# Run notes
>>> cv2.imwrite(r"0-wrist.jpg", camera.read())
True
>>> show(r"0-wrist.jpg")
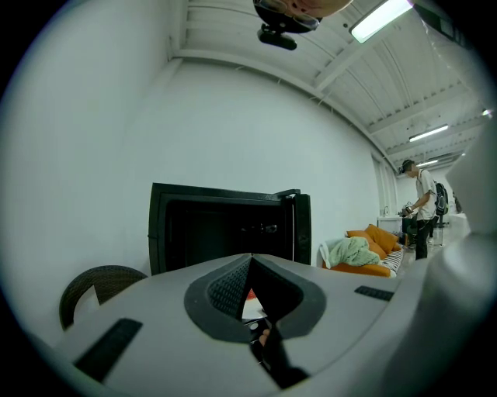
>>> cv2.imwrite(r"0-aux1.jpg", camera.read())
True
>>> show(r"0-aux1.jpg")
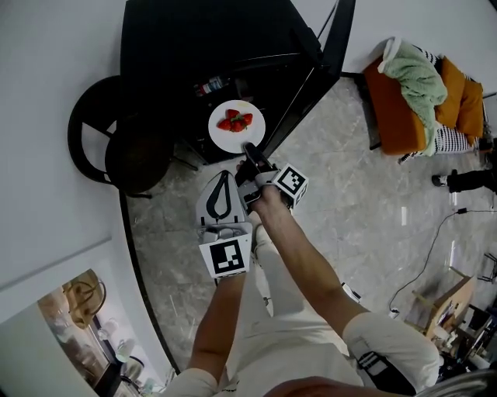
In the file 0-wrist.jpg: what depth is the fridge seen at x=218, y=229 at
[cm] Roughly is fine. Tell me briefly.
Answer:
Its depth is about 54 cm.
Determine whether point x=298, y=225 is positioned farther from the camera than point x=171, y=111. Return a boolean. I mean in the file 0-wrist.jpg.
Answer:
false
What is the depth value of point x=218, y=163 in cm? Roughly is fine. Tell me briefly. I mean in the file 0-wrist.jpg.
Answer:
Its depth is about 81 cm.
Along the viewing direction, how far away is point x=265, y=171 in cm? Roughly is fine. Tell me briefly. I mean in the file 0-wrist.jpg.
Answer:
Depth: 94 cm.
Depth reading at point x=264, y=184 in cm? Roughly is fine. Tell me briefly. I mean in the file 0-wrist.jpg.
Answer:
Roughly 92 cm.
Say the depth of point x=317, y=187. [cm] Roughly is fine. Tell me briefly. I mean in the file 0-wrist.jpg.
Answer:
Maybe 115 cm.
